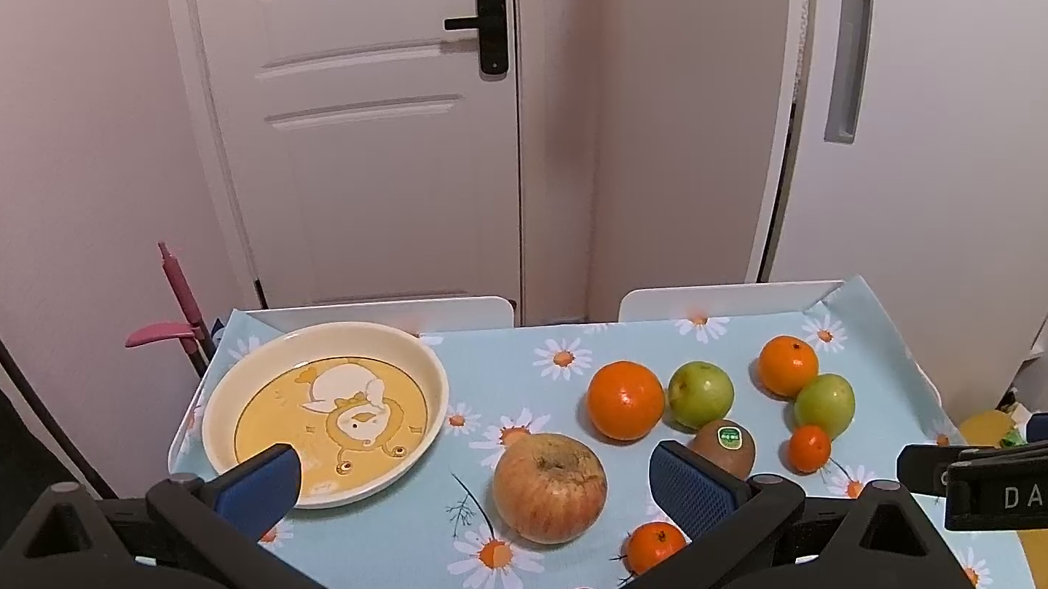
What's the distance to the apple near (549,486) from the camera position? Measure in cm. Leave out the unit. 31
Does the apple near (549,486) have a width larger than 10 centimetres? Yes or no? No.
